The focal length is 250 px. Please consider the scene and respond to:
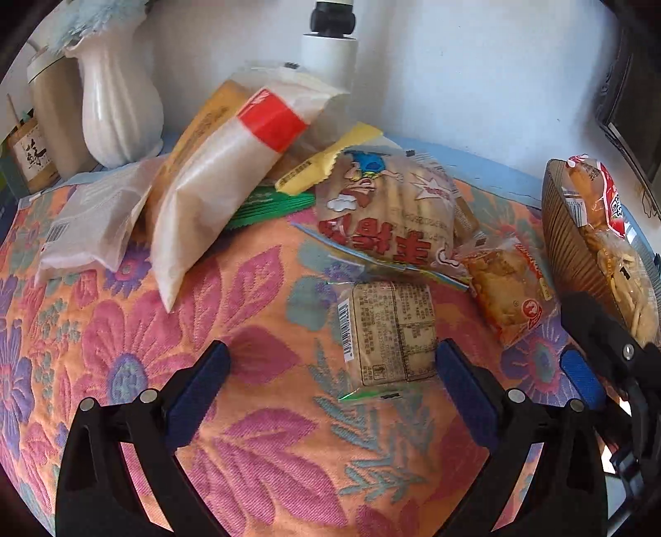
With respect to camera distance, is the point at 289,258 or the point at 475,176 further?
the point at 475,176

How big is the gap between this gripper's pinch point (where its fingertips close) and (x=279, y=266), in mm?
46

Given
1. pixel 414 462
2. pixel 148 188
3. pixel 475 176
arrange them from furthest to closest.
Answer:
pixel 475 176 → pixel 148 188 → pixel 414 462

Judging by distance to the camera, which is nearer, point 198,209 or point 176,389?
point 176,389

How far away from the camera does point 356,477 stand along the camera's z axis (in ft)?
0.27

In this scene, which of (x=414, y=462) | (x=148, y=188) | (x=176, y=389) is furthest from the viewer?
(x=148, y=188)

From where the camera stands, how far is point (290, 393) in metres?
0.10

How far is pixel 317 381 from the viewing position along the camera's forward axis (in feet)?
0.35

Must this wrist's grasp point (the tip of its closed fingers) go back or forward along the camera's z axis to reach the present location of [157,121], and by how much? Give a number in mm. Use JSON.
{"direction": "forward", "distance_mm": 47}

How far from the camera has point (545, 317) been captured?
10.1 centimetres

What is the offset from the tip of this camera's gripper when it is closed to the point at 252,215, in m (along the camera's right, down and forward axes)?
(-0.042, -0.065, 0.001)

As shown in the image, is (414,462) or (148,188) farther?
(148,188)

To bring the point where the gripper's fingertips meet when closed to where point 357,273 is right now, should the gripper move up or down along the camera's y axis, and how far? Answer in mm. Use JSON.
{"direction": "up", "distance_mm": 34}

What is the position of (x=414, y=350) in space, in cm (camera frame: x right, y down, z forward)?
(3.7, 3.5, 10.5)

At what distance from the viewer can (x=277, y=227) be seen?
14.1 cm

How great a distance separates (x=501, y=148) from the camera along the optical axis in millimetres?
268

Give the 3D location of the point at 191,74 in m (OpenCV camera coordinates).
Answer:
(-0.152, -0.217, 0.185)

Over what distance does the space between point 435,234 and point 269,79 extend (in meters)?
0.11

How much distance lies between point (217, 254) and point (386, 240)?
3.64 inches

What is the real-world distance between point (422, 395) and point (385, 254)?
0.07 m

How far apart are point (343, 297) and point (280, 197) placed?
6.1cm

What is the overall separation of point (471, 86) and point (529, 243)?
19.3cm

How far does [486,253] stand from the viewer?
0.13 m

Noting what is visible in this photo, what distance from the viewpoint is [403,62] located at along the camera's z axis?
19.3 centimetres

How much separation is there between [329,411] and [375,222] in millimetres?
87

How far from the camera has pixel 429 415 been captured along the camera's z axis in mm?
102

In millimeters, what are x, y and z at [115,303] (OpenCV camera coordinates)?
(-129, 19, 111)
